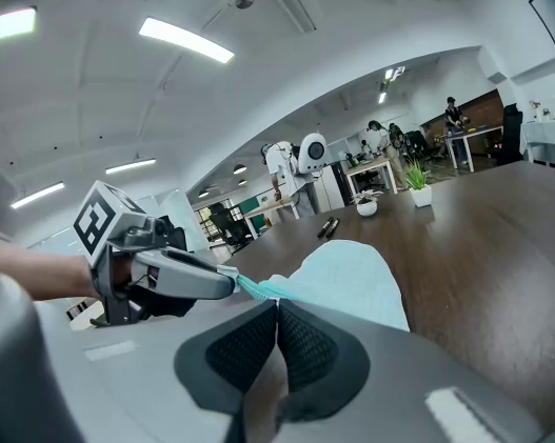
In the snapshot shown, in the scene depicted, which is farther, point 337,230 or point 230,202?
point 230,202

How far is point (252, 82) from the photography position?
8.273 feet

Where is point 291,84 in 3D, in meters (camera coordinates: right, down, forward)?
(0.235, -2.406, 2.278)

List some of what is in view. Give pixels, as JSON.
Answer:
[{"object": "pouch", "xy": [356, 277]}, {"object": "zipper", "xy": [255, 289]}]

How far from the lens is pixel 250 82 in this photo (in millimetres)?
2537

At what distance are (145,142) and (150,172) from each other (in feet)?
3.660

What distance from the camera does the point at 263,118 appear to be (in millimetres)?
2760

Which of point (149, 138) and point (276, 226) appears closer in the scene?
point (276, 226)

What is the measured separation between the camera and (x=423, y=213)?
308 millimetres

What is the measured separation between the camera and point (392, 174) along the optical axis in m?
2.196

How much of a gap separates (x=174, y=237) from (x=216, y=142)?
294.9 cm

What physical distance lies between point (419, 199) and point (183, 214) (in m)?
5.804

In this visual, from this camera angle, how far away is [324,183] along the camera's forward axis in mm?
2684

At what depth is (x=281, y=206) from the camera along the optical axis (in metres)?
2.212

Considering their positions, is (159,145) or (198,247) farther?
(198,247)

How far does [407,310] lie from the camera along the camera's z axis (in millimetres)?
141

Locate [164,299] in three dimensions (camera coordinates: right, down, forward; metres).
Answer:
(-0.128, 0.089, 0.148)

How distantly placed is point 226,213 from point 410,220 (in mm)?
2791
